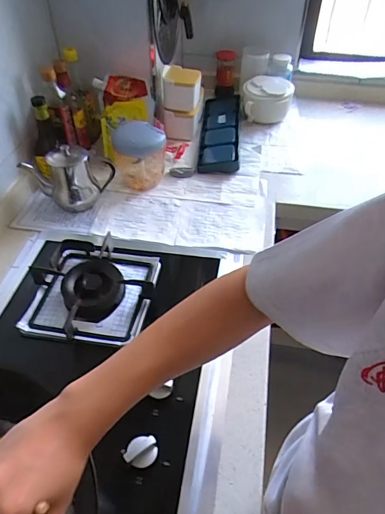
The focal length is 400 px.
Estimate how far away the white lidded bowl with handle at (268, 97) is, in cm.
121.8
